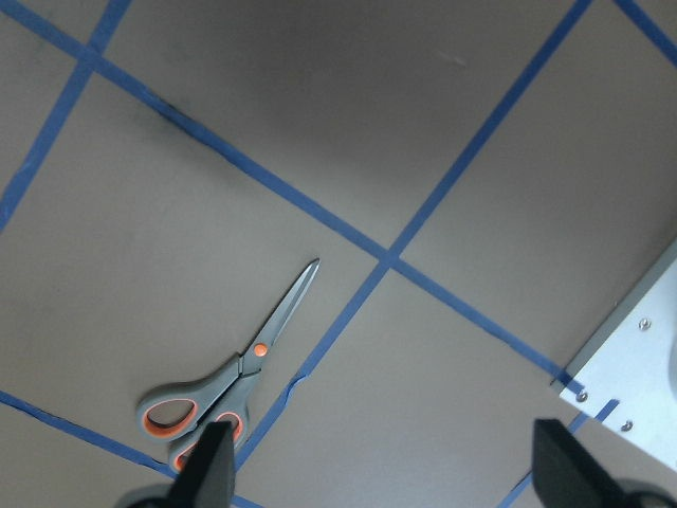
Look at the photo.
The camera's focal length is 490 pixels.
Question: Suppose the right side of the image were blacked out. Would the scissors be hidden?
Answer: no

Question: Which way, left or right, should the scissors be pushed, as seen from the camera, to bring it to the middle of the picture?
Answer: right

Question: Looking from the bottom of the picture upward, is the blade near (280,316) seen earlier than the scissors?
Answer: no

Question: If grasping right here misses the blade, should the retry be further to the left or right in the camera view?
Answer: left

